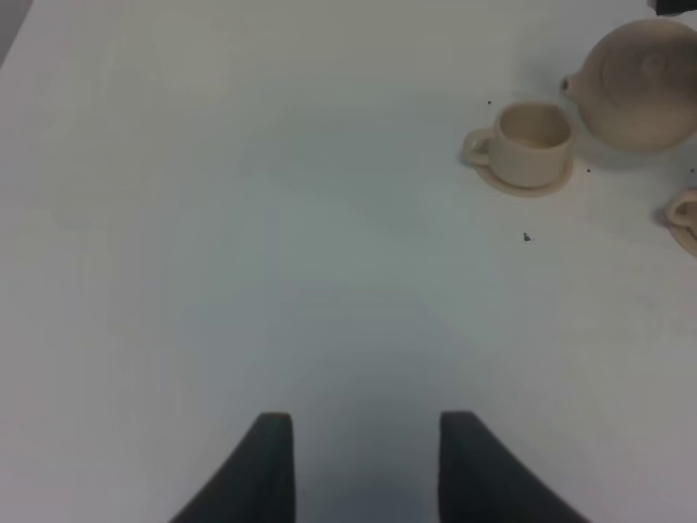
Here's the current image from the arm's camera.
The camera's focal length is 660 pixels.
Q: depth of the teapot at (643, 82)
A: The teapot at (643, 82) is at a depth of 0.434 m.
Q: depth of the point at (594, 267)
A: The point at (594, 267) is at a depth of 0.442 m.
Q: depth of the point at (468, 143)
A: The point at (468, 143) is at a depth of 0.482 m.
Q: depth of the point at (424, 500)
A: The point at (424, 500) is at a depth of 0.351 m.
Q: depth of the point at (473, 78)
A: The point at (473, 78) is at a depth of 0.563 m.
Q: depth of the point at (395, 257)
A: The point at (395, 257) is at a depth of 0.448 m.
